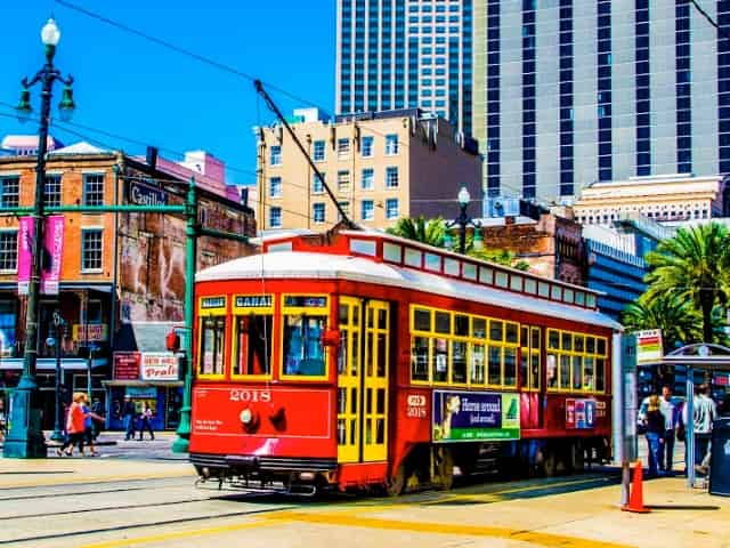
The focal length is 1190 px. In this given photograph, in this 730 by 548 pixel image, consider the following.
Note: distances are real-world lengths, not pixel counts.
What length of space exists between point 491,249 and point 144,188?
935 inches

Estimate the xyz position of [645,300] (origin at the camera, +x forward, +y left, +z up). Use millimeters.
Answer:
(57625, -13557, -1298)

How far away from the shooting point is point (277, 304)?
1536cm

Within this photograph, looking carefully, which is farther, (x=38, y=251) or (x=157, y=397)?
(x=157, y=397)

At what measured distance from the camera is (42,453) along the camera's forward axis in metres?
25.6

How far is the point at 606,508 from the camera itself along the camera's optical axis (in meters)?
16.0

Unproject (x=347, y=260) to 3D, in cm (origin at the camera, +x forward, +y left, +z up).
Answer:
(1596, 24, 18)

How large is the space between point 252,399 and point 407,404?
2.34 metres

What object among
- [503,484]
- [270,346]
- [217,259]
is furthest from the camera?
[217,259]

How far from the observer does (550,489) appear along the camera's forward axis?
18.9 metres

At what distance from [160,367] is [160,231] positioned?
25.1 feet

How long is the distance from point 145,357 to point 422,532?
133 ft

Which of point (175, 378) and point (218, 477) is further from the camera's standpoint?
point (175, 378)

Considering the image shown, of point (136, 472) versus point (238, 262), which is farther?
point (136, 472)

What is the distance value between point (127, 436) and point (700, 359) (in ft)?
90.4

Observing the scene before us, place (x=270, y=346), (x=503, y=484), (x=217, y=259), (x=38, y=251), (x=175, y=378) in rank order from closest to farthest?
(x=270, y=346) < (x=503, y=484) < (x=38, y=251) < (x=175, y=378) < (x=217, y=259)

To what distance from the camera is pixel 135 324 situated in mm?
53219

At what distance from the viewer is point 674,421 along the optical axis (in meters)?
24.0

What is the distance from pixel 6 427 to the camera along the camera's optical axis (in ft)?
123

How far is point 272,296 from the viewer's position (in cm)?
1541

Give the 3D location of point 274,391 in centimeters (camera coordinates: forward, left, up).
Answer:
(1516, 115, -149)

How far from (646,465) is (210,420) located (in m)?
16.0

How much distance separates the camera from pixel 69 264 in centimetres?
5294
